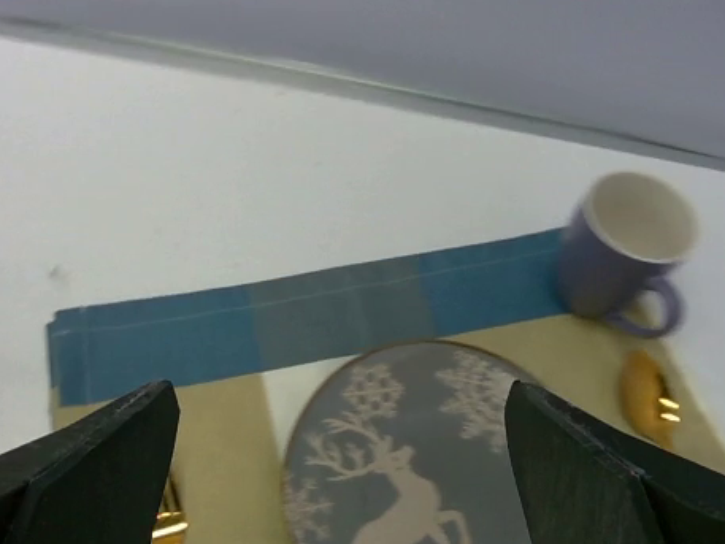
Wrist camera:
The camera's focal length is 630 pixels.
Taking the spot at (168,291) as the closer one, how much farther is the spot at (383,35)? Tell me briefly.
Relative to the spot at (168,291), the spot at (383,35) is further back by 126 mm.
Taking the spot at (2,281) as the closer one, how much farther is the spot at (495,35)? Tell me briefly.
Relative to the spot at (2,281), the spot at (495,35) is further back by 118 mm.
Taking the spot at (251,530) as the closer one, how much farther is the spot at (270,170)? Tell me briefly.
Relative to the spot at (251,530), the spot at (270,170) is further back by 176 mm.
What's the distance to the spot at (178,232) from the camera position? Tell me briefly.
The z-distance from the camera to the spot at (178,232) is 518 mm.
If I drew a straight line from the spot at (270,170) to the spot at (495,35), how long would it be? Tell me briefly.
The spot at (495,35) lies at a distance from the spot at (270,170) of about 242 mm.
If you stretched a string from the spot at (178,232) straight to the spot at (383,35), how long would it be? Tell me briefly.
Taking depth into account, the spot at (178,232) and the spot at (383,35) are 275 mm apart.
